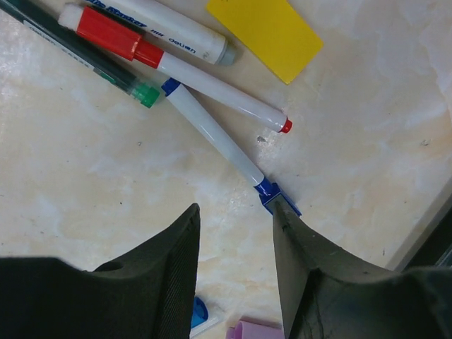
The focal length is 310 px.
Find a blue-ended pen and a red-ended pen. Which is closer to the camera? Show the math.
Blue-ended pen: pixel (180, 98), depth: about 14.4 cm
Red-ended pen: pixel (95, 27), depth: about 12.1 cm
Compare the depths: 12.1 < 14.4
Closer to the camera: red-ended pen
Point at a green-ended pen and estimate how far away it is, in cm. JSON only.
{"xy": [93, 56], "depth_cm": 13.1}
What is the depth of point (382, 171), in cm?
18.6
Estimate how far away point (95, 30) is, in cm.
12.2
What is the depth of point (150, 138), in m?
0.158
